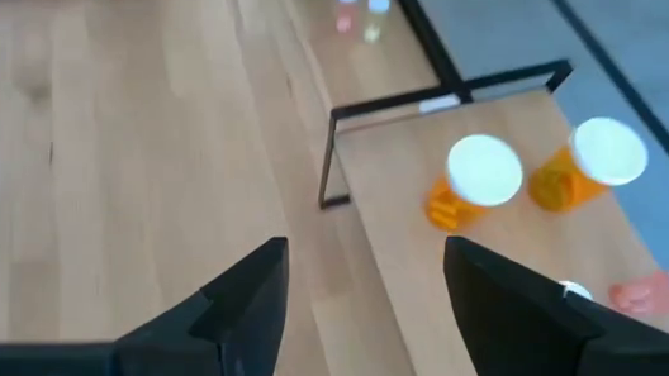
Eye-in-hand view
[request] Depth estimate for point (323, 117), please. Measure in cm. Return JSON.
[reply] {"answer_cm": 50.2}
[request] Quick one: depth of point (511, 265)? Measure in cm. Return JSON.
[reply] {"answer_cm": 8.4}
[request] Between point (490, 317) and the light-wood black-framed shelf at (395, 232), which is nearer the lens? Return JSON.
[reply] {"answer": "point (490, 317)"}
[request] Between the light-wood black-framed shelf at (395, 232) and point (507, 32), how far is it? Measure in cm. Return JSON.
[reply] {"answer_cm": 170.3}
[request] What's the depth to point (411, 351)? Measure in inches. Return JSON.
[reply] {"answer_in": 10.4}
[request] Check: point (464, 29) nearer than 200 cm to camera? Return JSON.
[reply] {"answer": true}
